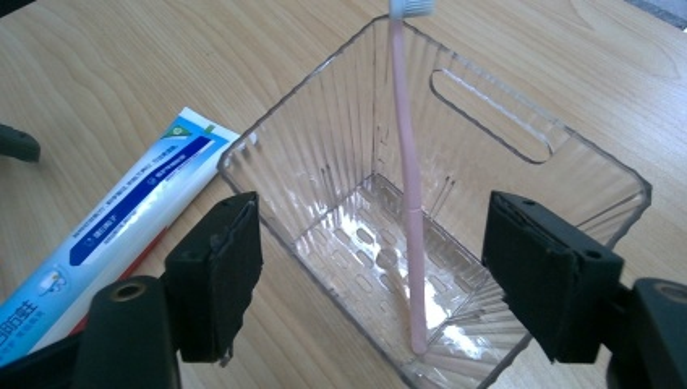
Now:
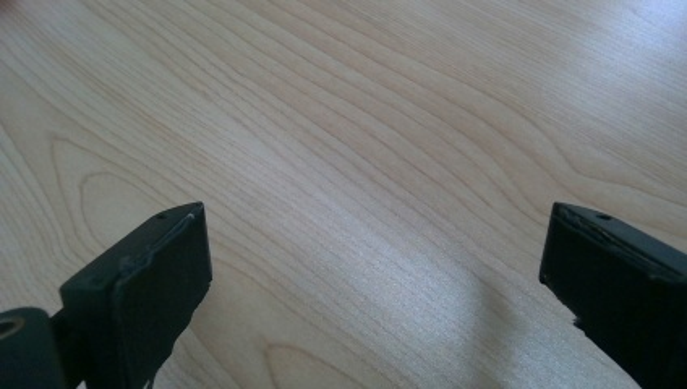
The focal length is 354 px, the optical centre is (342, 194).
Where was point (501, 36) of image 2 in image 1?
out of view
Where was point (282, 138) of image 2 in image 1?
out of view
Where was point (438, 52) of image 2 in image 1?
out of view
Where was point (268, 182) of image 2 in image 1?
out of view
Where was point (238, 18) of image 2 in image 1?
out of view
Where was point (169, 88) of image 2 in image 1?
out of view
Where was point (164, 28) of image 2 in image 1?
out of view
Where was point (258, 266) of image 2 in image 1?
out of view
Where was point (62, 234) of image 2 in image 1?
out of view
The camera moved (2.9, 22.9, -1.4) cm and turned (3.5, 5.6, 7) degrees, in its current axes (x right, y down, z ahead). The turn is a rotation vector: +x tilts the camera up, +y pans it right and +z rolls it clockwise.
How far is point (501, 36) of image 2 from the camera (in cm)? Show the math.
Match in image 1: out of view, so can't triangulate
Estimated depth ≈ 17.0 cm
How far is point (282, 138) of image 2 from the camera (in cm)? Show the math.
Match in image 1: out of view, so can't triangulate
Estimated depth ≈ 14.5 cm
